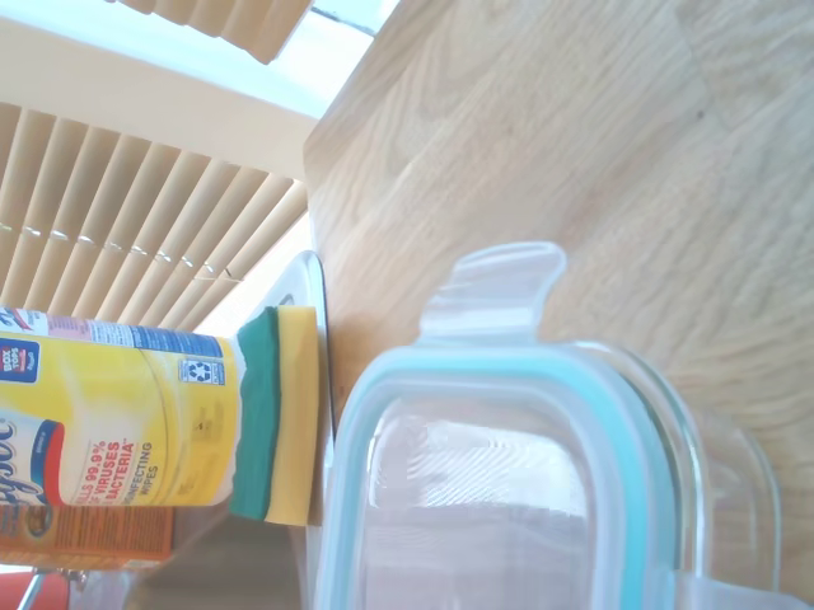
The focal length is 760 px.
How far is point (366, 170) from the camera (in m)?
0.389
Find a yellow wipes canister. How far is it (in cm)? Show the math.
Position in the image: (120, 416)
Endpoints: (121, 325), (121, 505)
Apparent size = 505 − 325 = 180 px
Real size ≈ 10.1 cm
Distance from the camera = focal length × real size / apparent size = 760 × 10.1 / 180 = 42.6 cm
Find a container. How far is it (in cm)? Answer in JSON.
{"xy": [654, 508], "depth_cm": 14.3}
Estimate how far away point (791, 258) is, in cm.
18.9
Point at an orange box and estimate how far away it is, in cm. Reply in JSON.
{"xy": [41, 536], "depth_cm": 49.7}
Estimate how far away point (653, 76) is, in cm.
23.6
